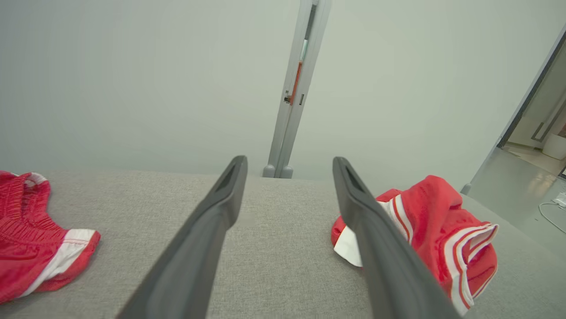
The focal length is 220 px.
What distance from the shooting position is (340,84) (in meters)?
0.681

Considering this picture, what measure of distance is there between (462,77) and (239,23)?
79.3cm

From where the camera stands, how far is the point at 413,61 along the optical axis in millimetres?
696

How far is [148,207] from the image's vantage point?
0.299 meters

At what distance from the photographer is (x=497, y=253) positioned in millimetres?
371

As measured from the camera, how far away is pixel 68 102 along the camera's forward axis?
1.787 ft

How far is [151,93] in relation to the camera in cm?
58.0

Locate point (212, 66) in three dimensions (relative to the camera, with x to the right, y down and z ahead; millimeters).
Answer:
(-192, -233, 582)

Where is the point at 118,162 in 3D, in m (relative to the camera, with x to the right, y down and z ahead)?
(-0.499, 0.032, 0.642)

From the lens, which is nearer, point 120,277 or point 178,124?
point 120,277

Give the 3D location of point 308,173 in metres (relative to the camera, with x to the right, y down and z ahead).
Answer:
(0.095, 0.078, 0.807)

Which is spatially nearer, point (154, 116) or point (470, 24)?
point (154, 116)

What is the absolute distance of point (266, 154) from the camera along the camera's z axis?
73.6 centimetres

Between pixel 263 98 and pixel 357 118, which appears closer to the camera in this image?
pixel 263 98

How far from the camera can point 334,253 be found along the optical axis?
290 mm

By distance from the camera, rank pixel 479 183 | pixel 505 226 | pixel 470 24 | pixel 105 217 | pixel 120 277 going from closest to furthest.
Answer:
pixel 120 277 < pixel 105 217 < pixel 505 226 < pixel 470 24 < pixel 479 183

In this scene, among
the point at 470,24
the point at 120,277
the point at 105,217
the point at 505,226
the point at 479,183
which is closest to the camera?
the point at 120,277

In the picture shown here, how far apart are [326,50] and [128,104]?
575 millimetres

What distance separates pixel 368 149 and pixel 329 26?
0.448 m

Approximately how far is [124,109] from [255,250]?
0.563m

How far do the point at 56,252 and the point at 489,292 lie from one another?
0.524 m

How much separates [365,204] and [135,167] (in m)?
0.760

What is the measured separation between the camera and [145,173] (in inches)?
15.06
